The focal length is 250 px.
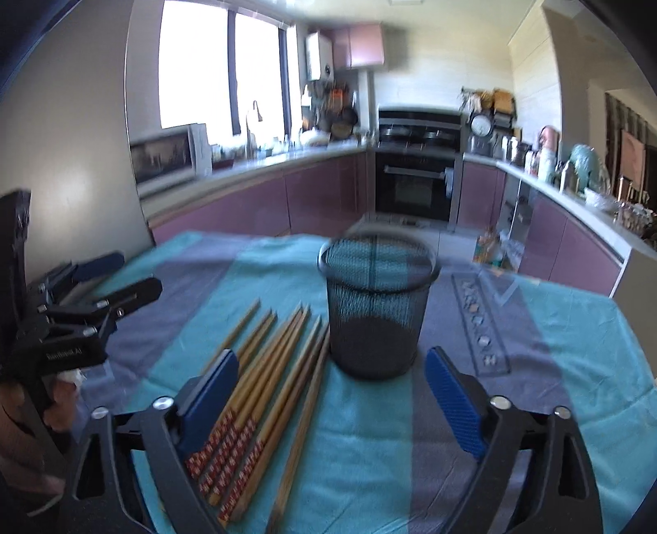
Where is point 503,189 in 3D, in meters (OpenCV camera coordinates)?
(1.397, -0.768, 1.583)

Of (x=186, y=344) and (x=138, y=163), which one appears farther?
(x=138, y=163)

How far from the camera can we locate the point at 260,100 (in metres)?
1.660

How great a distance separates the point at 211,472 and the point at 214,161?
125.4cm

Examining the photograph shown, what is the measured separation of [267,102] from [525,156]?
7.137 feet

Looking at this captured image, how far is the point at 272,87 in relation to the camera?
68.24 inches

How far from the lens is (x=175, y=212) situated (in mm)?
652

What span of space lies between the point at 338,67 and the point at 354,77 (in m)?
0.254

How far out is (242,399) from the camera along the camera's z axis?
0.185 meters

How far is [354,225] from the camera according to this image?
226.5cm

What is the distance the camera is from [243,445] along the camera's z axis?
5.94 inches

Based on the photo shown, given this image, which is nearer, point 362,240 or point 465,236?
point 362,240

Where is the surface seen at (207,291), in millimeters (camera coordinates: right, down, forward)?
(-169, 10, 322)

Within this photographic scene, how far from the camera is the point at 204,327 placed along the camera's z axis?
0.867ft

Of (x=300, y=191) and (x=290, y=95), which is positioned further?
(x=290, y=95)

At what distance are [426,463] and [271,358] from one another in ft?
0.533

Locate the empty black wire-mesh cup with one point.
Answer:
[376, 304]

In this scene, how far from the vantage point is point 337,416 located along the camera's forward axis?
176 mm
